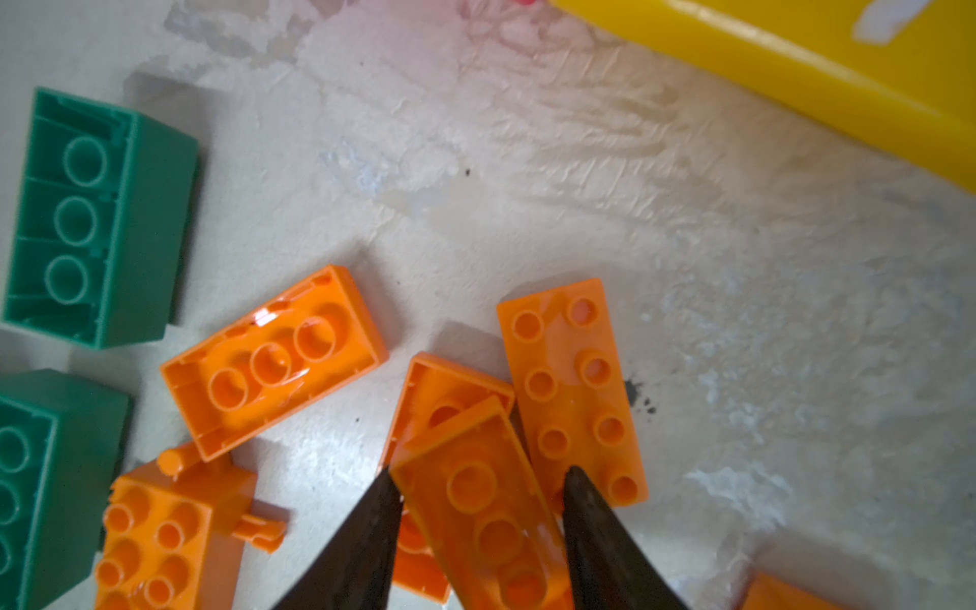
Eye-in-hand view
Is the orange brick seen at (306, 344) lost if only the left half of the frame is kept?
no
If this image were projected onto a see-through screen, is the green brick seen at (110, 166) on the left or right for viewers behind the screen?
right
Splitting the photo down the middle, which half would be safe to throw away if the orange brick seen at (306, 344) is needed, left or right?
right
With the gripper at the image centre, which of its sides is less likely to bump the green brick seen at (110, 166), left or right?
right
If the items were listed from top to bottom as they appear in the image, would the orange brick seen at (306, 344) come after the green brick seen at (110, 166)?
yes
